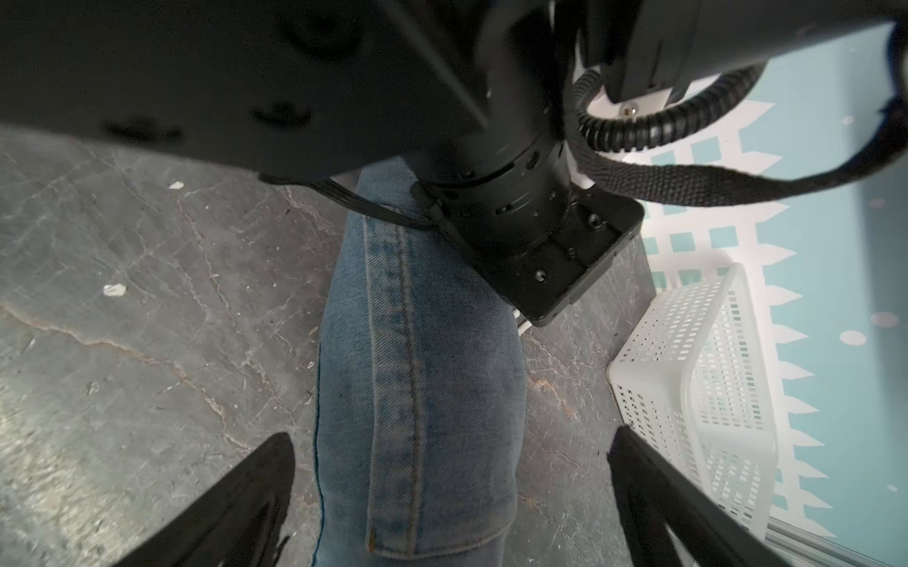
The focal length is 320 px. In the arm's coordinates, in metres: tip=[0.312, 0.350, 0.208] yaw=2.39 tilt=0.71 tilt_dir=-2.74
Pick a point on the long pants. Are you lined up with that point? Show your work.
Long pants: at (417, 368)
Spot straight below the gripper: (377, 379)
Gap right in the image ≈ 0.001 m
Gap up in the image ≈ 0.020 m
Image right, in the arm's axes = (cos(yaw), sin(yaw)) = (cos(2.39), sin(2.39)) = (-0.731, 0.683)
Image up, in the arm's axes = (-sin(yaw), cos(yaw)) = (-0.683, -0.731)
Move = gap right * image right + gap up * image up = 0.001 * (-0.731, 0.683) + 0.020 * (-0.683, -0.731) = (-0.014, -0.014) m
New position = tip + move = (0.312, 0.350) + (-0.014, -0.014) = (0.298, 0.336) m
Length of the move = sqrt((-0.014)^2 + (-0.014)^2) = 0.01980 m
Lined up (within 0.02 m)? 0.01980 < 0.02, so yes
